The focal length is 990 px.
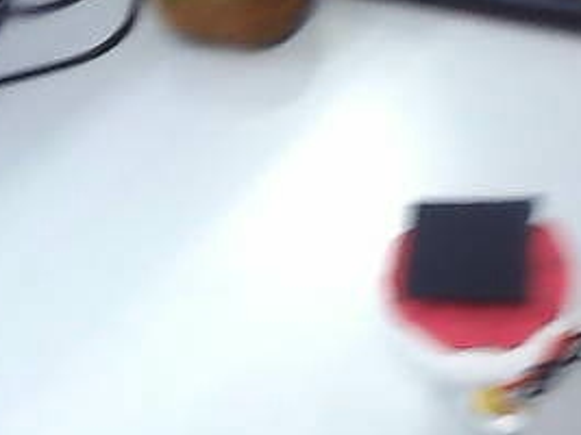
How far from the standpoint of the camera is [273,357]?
0.33 m

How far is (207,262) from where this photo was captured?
36.5 cm

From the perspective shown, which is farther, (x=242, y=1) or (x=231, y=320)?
(x=242, y=1)

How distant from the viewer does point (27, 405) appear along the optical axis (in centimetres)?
34.0

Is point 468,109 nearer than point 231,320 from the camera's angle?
No

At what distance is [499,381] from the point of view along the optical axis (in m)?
0.27

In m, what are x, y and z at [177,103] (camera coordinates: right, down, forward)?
(-0.049, -0.050, 0.430)

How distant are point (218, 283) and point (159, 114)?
0.10 meters

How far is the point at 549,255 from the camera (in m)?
0.27

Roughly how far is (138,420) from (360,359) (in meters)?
0.08

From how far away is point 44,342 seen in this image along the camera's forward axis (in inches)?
14.04

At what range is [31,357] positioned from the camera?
0.35m

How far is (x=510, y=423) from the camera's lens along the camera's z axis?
277mm

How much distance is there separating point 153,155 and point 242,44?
0.237ft

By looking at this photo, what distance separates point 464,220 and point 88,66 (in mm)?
245

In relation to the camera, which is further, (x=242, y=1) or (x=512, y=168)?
(x=242, y=1)

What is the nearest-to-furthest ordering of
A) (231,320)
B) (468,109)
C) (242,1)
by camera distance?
(231,320) < (468,109) < (242,1)

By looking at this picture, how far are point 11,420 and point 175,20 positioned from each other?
19.1 cm

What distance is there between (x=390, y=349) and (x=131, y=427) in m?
0.09

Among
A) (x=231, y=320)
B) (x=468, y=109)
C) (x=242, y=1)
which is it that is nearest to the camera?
(x=231, y=320)

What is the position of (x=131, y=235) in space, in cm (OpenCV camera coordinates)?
(-6.2, 0.7, 38.2)

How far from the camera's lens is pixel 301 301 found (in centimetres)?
34.2

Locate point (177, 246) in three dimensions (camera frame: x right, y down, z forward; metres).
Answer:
(-0.043, 0.011, 0.373)
